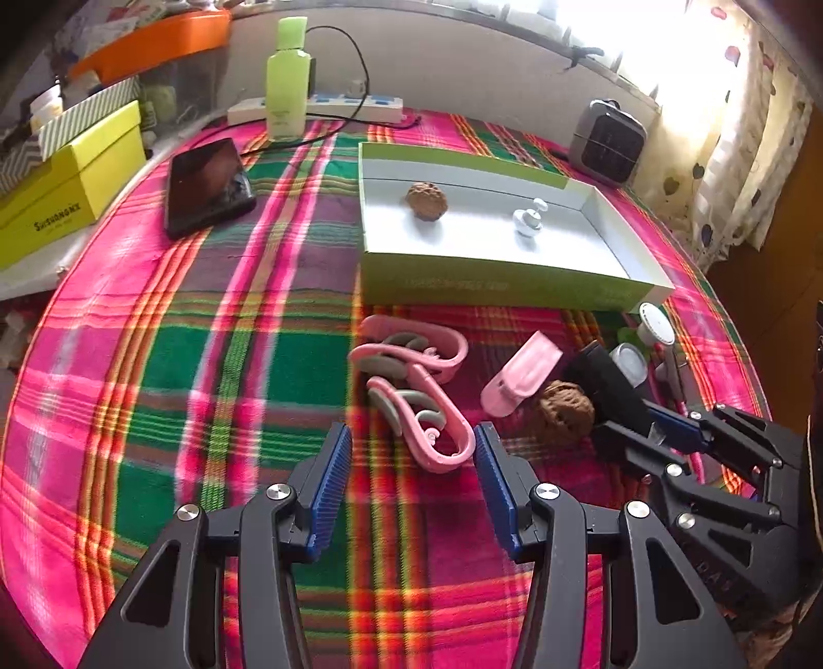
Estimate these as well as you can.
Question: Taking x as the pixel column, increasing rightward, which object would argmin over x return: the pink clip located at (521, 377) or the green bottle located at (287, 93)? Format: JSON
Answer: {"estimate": "the green bottle"}

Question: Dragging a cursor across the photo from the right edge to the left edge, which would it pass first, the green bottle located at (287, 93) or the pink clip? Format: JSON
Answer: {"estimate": "the pink clip"}

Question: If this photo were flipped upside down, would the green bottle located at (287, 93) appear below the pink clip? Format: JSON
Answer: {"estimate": "yes"}

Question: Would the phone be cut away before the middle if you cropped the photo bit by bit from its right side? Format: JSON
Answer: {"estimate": "no"}

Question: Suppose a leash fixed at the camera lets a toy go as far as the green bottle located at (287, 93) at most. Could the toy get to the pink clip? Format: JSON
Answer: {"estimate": "yes"}

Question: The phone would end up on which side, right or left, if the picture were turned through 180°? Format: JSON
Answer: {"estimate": "right"}

